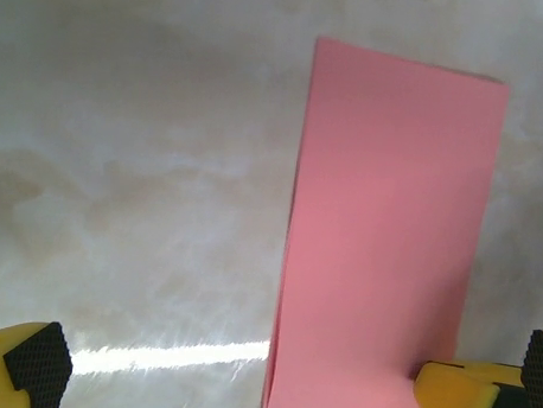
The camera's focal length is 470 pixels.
[INFO] camera range to the spot at pixel (296, 256) (centimetres): 16.3
[INFO] the spot at pixel (223, 114) distance to camera (centimetres): 13.9
[INFO] the spot at pixel (419, 192) depth estimate (centimetres): 18.4
[INFO] the spot at pixel (407, 16) observed depth (centimetres): 16.3
[INFO] the spot at pixel (440, 18) z distance from camera (centimetres): 17.1
